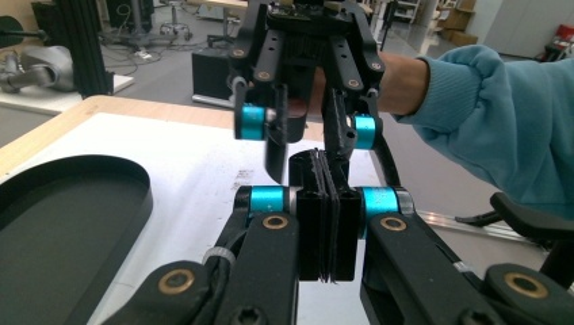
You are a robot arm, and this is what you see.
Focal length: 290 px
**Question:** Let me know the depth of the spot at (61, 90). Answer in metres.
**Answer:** 1.93 m

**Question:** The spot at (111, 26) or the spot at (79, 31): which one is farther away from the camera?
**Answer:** The spot at (111, 26)

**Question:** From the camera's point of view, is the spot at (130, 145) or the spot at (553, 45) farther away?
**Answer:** The spot at (553, 45)

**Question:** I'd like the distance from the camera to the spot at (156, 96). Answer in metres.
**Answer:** 2.26 m

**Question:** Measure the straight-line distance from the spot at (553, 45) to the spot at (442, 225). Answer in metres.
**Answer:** 4.13 m

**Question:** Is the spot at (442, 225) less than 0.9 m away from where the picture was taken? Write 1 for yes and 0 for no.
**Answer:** 0

